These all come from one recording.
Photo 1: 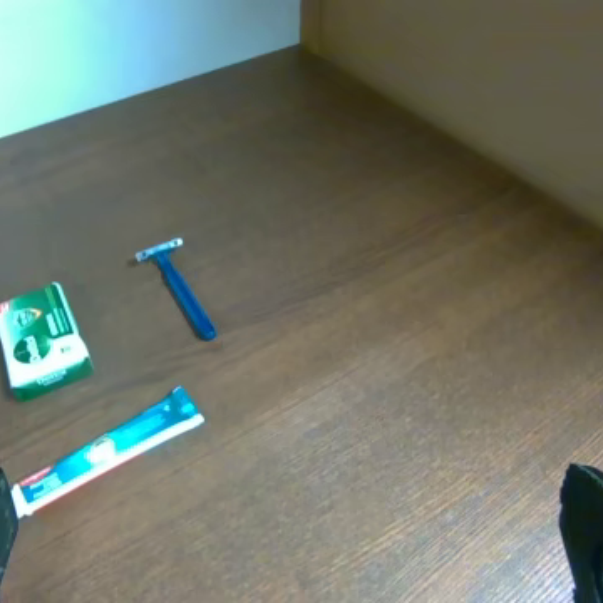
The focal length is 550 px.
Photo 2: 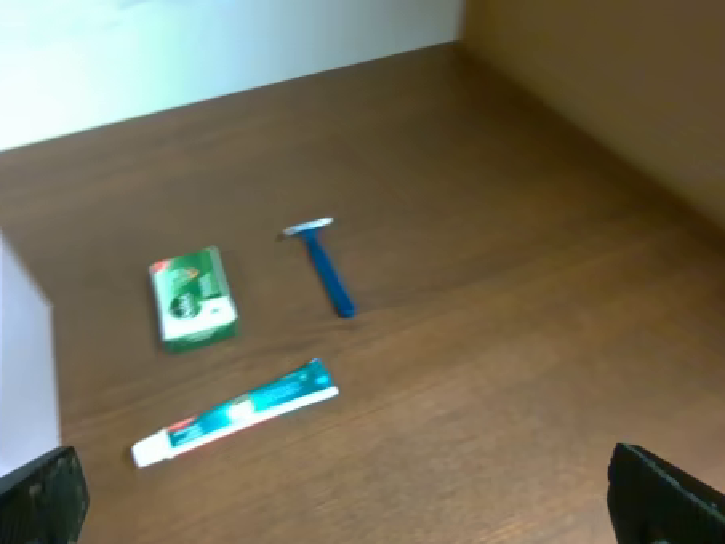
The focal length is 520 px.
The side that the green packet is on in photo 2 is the left.
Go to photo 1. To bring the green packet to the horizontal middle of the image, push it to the right.
